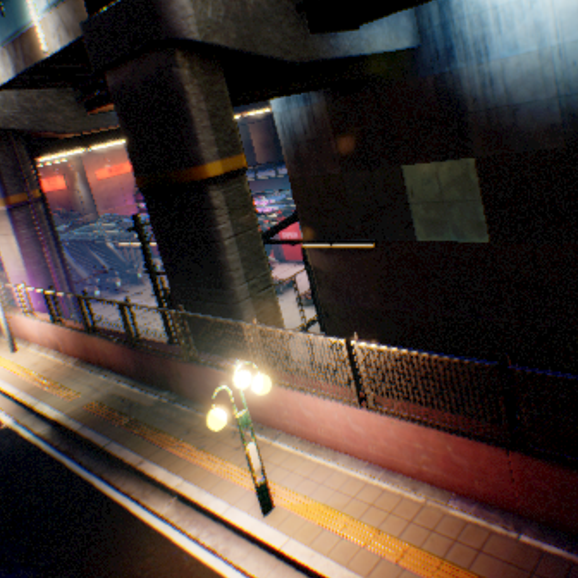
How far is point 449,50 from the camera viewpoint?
1675 cm

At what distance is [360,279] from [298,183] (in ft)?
16.6

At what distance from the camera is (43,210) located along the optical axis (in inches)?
943

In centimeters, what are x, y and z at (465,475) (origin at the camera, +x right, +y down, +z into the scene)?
(249, 252, 810)

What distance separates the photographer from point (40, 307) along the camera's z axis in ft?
80.3

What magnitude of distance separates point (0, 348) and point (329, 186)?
13.7 meters

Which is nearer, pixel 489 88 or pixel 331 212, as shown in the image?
pixel 489 88

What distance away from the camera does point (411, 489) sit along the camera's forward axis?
8735 millimetres

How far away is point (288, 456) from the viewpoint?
34.0 feet

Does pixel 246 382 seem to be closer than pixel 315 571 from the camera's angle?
No

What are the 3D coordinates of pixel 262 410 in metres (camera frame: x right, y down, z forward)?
(-0.48, 2.24, 11.32)

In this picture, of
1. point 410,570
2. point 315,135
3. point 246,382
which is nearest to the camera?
point 410,570

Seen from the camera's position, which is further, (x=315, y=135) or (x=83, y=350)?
(x=315, y=135)

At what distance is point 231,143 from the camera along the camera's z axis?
13.1m

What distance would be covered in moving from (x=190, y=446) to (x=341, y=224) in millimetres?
13776

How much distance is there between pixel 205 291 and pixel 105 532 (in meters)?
5.87

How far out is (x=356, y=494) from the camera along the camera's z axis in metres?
8.99

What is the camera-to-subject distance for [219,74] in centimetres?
1269

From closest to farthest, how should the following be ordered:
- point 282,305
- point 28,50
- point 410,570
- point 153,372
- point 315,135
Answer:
point 410,570
point 153,372
point 28,50
point 315,135
point 282,305

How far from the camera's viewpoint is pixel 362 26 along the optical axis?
15278mm

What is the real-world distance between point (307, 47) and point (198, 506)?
35.6ft

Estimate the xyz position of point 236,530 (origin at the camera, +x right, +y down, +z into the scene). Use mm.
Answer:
(-760, 3577, 9248)

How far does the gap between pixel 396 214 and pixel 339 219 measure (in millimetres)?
3016
